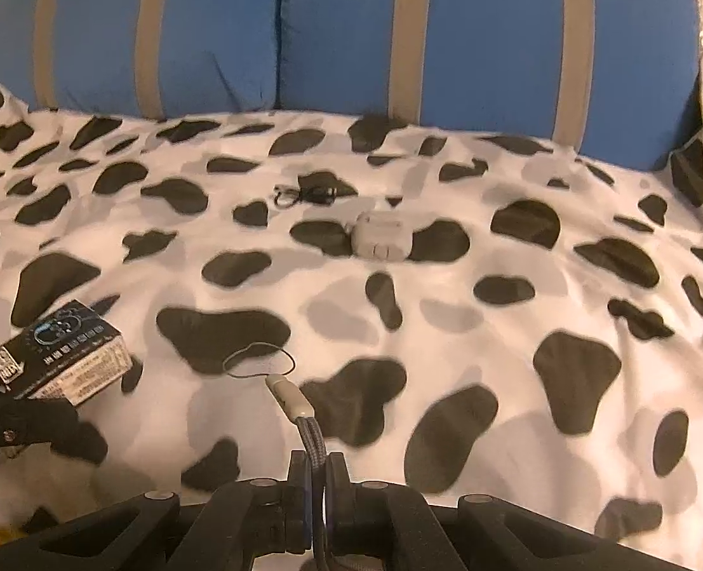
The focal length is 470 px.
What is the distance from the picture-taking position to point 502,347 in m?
0.325

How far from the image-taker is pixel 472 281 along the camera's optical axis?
0.386 metres

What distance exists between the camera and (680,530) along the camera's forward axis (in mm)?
221

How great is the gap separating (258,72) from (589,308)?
542 mm

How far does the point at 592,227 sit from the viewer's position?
1.394 feet

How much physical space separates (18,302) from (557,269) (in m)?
0.489

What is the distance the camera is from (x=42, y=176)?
0.582 meters

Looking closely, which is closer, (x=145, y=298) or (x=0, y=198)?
(x=145, y=298)

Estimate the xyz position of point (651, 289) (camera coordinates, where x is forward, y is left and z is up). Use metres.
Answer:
(0.374, -0.276, 0.005)

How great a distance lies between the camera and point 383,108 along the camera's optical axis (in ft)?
2.036

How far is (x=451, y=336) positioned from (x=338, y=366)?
0.283 feet

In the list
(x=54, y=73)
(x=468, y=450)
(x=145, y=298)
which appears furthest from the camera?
(x=54, y=73)

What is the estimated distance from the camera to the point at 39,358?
16.2cm

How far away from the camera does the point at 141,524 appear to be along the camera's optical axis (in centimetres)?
6.9

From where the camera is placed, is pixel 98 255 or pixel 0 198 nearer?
pixel 98 255

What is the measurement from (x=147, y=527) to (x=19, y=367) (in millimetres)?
135

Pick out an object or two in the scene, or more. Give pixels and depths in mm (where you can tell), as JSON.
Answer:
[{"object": "grey braided cable", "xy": [314, 448]}, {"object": "small white case", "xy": [380, 235], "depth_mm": 416}, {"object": "coiled black cord", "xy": [311, 194]}]

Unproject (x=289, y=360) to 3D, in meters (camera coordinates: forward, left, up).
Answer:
(0.321, 0.042, -0.051)
